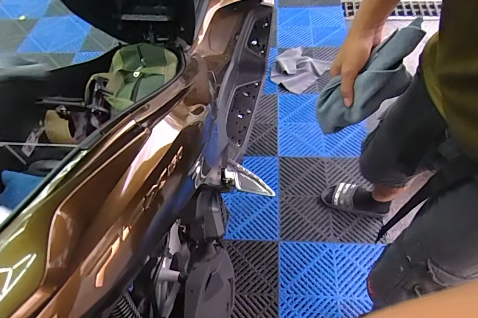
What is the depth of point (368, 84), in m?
0.496
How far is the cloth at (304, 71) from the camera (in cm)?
164.8
